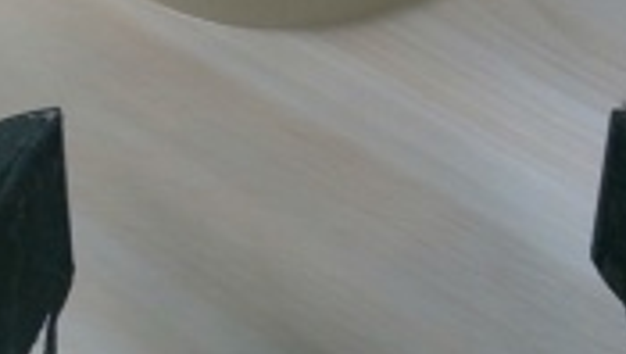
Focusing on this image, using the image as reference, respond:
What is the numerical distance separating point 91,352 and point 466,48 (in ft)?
0.341

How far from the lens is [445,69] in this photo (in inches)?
6.94

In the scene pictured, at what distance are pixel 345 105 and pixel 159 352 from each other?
65mm

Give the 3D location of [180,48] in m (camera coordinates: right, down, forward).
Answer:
(-0.031, -0.030, 0.180)

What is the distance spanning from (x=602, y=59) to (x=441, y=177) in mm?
48

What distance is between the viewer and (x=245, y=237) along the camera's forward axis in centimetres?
16.0

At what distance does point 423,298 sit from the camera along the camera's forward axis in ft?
0.506

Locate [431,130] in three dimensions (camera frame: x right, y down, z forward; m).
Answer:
(0.025, -0.010, 0.170)

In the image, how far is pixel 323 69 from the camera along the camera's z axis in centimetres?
17.7

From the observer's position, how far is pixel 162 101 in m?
0.174

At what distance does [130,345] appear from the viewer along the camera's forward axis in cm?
15.1

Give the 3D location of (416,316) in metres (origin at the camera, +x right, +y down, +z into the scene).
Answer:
(0.019, 0.026, 0.153)

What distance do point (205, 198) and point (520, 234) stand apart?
6.4cm

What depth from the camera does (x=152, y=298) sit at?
0.508ft

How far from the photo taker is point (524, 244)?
0.159 m

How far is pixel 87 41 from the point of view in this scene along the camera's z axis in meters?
0.181

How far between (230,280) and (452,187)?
0.049 meters

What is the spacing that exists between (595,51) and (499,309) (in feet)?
0.213

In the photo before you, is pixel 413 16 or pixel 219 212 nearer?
pixel 219 212
